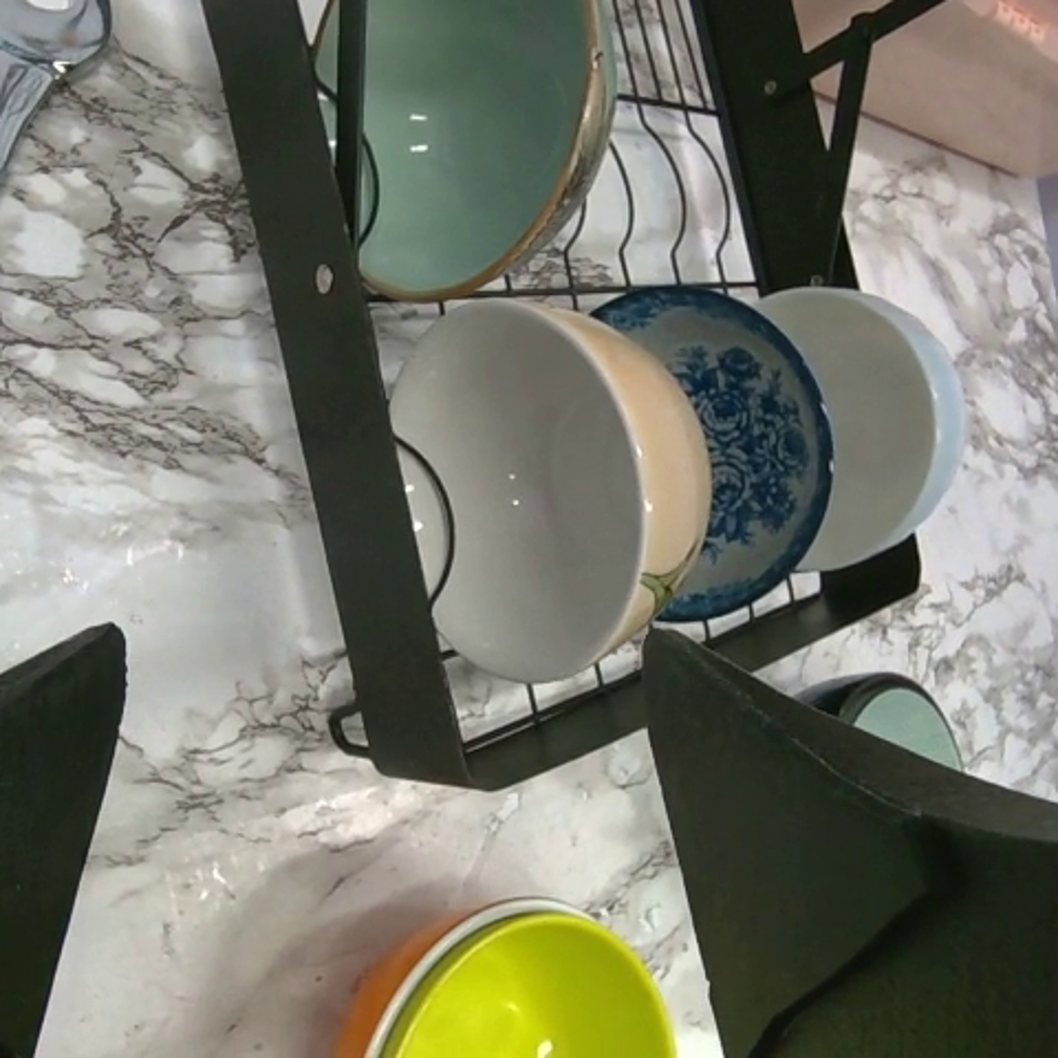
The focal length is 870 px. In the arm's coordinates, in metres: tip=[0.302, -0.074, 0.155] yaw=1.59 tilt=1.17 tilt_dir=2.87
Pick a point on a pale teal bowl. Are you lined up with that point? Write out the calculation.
Pale teal bowl: pixel (490, 93)
Spot straight below the gripper: (143, 679)
Error right in the image ≈ 0.078 m
Error up in the image ≈ 0.188 m
Image right, in the arm's axes = (cos(yaw), sin(yaw)) = (cos(1.59), sin(1.59)) = (-0.019, 1.000)
Image up, in the arm's axes = (-sin(yaw), cos(yaw)) = (-1.000, -0.019)
Move = error right × image right + error up × image up = 0.078 × (-0.019, 1.000) + 0.188 × (-1.000, -0.019) = (-0.189, 0.074) m
Goal = tip + move = (0.302, -0.074) + (-0.189, 0.074) = (0.113, 0.000) m
Length of the move = √((-0.189)² + 0.074²) = 0.203 m
Lined up (within 0.02 m)? 0.203 ≥ 0.02, so no
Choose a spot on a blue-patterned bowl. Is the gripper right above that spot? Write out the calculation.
Blue-patterned bowl: pixel (746, 375)
Spot straight below the gripper: (143, 679)
Error right in the image ≈ 0.188 m
Error up in the image ≈ 0.111 m
Image right, in the arm's axes = (cos(yaw), sin(yaw)) = (cos(1.59), sin(1.59)) = (-0.019, 1.000)
Image up, in the arm's axes = (-sin(yaw), cos(yaw)) = (-1.000, -0.019)
Move = error right × image right + error up × image up = 0.188 × (-0.019, 1.000) + 0.111 × (-1.000, -0.019) = (-0.115, 0.186) m
Goal = tip + move = (0.302, -0.074) + (-0.115, 0.186) = (0.187, 0.112) m
Length of the move = √((-0.115)² + 0.186²) = 0.219 m
Lined up (within 0.02 m)? 0.219 ≥ 0.02, so no
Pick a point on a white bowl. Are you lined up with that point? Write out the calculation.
White bowl: pixel (887, 375)
Spot straight below the gripper: (143, 679)
Error right in the image ≈ 0.241 m
Error up in the image ≈ 0.114 m
Image right, in the arm's axes = (cos(yaw), sin(yaw)) = (cos(1.59), sin(1.59)) = (-0.019, 1.000)
Image up, in the arm's axes = (-sin(yaw), cos(yaw)) = (-1.000, -0.019)
Move = error right × image right + error up × image up = 0.241 × (-0.019, 1.000) + 0.114 × (-1.000, -0.019) = (-0.119, 0.239) m
Goal = tip + move = (0.302, -0.074) + (-0.119, 0.239) = (0.183, 0.165) m
Length of the move = √((-0.119)² + 0.239²) = 0.267 m
Lined up (within 0.02 m)? 0.267 ≥ 0.02, so no
